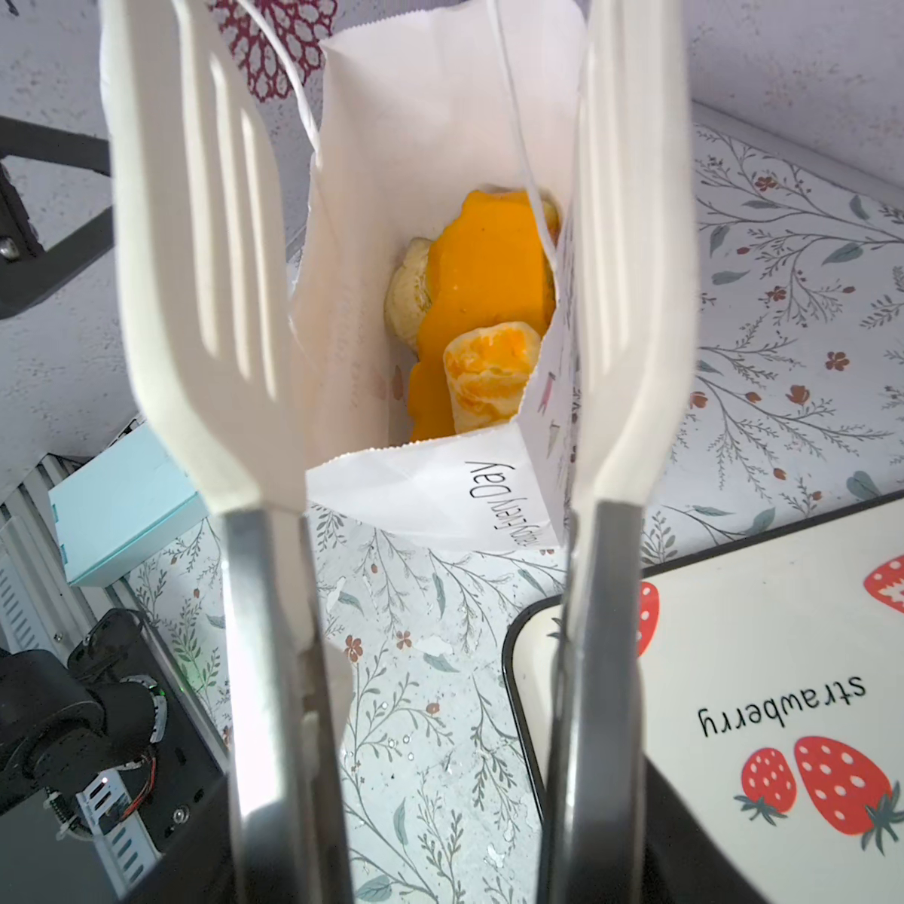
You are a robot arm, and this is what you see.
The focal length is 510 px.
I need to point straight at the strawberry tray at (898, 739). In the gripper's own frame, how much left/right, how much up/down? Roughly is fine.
Move the gripper 0.29 metres to the right and 0.22 metres down.
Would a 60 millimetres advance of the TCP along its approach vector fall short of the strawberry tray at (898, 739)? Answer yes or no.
Yes.
